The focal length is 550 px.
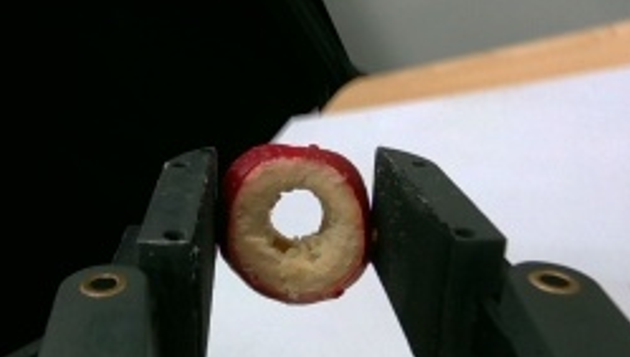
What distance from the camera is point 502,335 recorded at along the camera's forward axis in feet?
0.231

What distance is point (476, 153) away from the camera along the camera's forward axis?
15.38 inches

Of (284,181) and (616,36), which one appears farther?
(616,36)

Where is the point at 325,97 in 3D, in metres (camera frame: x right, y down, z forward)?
(0.025, -0.232, 1.578)

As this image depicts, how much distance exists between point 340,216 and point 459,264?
29 mm

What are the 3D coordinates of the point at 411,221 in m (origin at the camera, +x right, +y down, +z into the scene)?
(0.014, 0.007, 0.088)

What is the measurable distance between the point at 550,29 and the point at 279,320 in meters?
1.396

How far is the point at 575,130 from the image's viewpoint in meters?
0.353

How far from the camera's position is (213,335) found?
0.392m

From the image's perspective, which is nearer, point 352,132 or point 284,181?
point 284,181

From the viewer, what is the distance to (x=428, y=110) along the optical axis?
47.5cm

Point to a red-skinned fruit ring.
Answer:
(297,224)

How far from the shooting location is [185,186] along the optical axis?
3.50 inches

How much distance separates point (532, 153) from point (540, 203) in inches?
1.90

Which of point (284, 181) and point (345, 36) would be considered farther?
point (345, 36)

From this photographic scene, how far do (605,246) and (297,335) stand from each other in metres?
0.175

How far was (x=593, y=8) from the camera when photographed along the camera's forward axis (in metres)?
1.432

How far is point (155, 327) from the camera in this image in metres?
0.070
